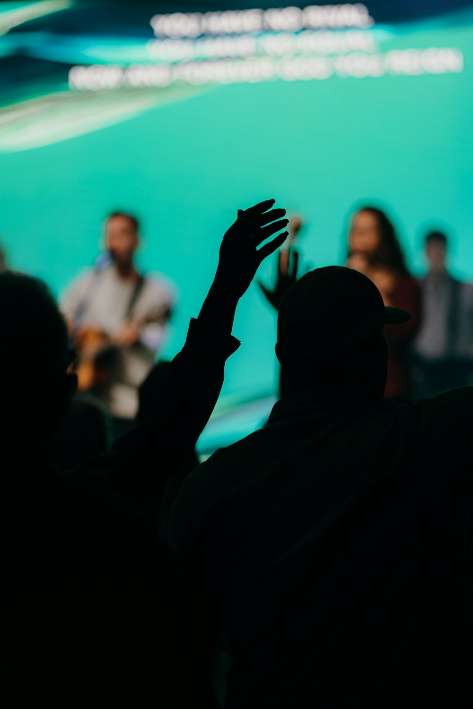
Prompt: Distance of pixel x=261, y=10 from the lens?
Response: 5.11 m

Prompt: Let me know the depth of the blurred woman with long hair.
Response: 4.71 m

Prompt: Which is nearer to the camera, would you say: pixel x=197, y=414 or pixel x=388, y=3?
Response: Pixel x=197, y=414

Prompt: How far from the camera would you say pixel x=316, y=427 is?
Response: 2.56 m

Prompt: Measure how far pixel x=388, y=3 and the blurred woman with long hair @ x=390, y=286 are from each other.
Response: 1.32 m

Prompt: Not the pixel distance, the real one: how far is pixel x=316, y=427 from pixel x=197, y=414?
Response: 0.30 m

